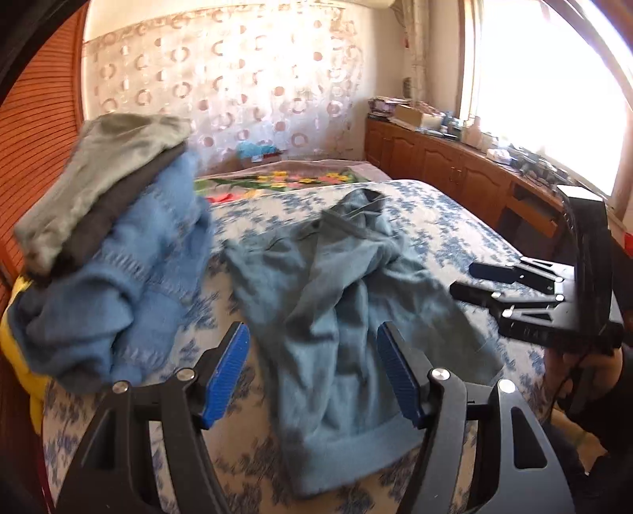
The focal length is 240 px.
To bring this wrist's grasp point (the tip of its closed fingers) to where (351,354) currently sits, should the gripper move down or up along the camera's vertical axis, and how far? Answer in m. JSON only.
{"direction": "down", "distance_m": 0.033}

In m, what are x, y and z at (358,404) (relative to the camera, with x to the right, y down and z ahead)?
(0.029, 0.095, 0.143)

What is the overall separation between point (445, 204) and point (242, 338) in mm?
441

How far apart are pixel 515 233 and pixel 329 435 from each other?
4.839ft

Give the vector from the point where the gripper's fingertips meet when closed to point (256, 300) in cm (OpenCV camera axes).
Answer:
(-5.2, -0.2, 8.0)

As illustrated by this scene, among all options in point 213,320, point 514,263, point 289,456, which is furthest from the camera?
point 514,263

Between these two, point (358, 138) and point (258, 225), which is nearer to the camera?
point (258, 225)

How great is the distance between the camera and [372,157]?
6.824ft

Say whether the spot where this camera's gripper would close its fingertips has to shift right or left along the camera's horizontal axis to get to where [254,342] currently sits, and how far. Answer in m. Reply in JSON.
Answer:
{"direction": "left", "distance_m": 0.050}

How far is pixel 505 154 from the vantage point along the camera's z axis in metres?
1.020

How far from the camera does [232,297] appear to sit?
228 mm

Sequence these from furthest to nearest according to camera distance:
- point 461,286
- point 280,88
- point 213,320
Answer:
point 280,88 > point 213,320 > point 461,286

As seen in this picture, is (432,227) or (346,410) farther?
(432,227)

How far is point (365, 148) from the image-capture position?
2138mm

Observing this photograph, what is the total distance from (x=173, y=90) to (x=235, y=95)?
1.685 feet

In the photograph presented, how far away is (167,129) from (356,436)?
31.1 cm

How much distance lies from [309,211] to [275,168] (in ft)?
3.407

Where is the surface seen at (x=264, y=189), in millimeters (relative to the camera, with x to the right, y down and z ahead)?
(-237, -346, 1087)

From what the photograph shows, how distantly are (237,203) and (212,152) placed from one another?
169.3 centimetres

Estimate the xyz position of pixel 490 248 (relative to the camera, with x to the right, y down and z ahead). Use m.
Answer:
(0.271, -0.022, 0.307)

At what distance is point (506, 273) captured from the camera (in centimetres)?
19.0

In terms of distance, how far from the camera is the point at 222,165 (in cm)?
178.9

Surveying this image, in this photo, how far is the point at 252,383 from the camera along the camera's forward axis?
16.2 centimetres

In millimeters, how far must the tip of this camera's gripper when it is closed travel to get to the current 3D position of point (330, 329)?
54

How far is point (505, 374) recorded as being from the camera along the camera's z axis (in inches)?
6.14

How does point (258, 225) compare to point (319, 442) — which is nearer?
point (319, 442)

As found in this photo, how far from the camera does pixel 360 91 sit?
5.766 ft
